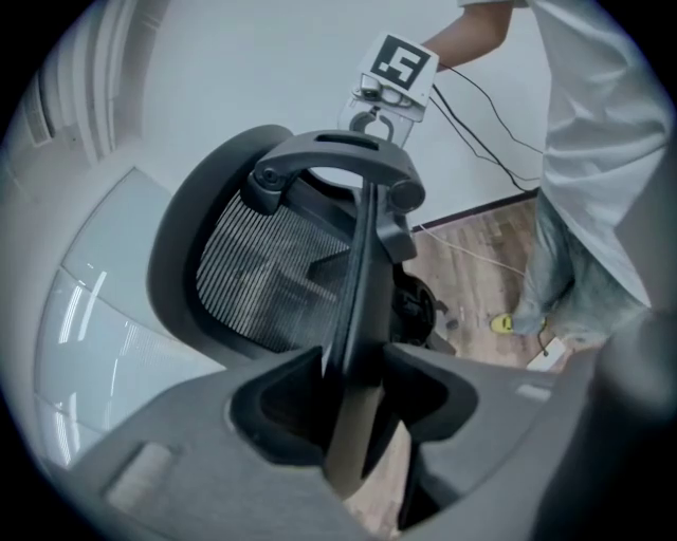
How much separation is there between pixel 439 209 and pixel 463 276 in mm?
537

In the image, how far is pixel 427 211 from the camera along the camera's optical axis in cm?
111.4

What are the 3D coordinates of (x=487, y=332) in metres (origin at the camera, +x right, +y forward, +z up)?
(0.768, 0.661, -0.345)

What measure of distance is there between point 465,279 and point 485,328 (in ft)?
1.04

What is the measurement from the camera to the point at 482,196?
891 millimetres

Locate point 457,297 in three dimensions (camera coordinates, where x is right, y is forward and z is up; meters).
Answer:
(0.687, 0.853, -0.176)

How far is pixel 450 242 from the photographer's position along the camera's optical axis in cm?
103.7

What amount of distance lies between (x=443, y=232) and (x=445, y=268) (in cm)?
31.3

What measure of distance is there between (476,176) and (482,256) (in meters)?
0.54

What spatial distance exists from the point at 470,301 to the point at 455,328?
0.18m

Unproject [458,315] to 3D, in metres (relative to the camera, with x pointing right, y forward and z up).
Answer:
(0.667, 0.805, -0.275)

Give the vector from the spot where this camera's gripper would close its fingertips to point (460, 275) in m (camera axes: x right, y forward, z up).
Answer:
(0.732, 0.784, 0.011)

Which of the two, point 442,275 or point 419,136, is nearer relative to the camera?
point 419,136

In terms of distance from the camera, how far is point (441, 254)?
1.05 meters

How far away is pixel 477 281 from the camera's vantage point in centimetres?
80.7

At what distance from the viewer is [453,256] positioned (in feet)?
3.22

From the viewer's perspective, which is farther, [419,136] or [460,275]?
[460,275]

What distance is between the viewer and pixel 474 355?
650 millimetres

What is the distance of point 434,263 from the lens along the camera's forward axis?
105.8cm

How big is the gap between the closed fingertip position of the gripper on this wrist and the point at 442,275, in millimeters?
1086

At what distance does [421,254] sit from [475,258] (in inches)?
15.43

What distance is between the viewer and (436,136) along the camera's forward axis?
0.69m
